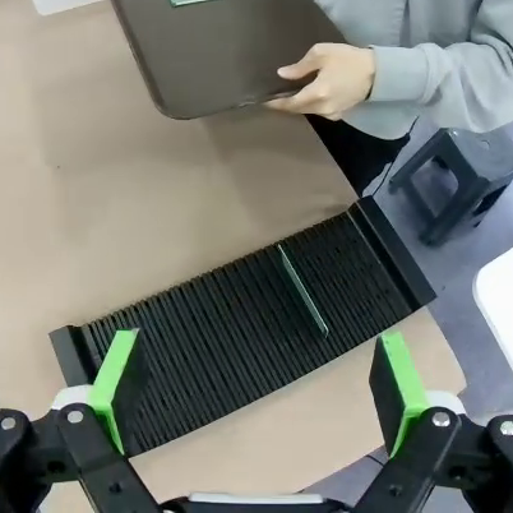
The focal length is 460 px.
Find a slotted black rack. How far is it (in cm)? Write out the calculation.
Position in the image: (230, 334)
Opposite edges: (220, 268), (272, 390)
Size in pixels = sqrt((272 - 220)**2 + (390 - 268)**2) = 133 px
Physical size ~ 17.5 cm
Depth = focal length * physical size / size in pixels = 460 * 17.5 / 133 = 60.5 cm
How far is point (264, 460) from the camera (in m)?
0.52
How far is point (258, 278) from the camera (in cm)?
61.0
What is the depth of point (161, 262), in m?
0.63
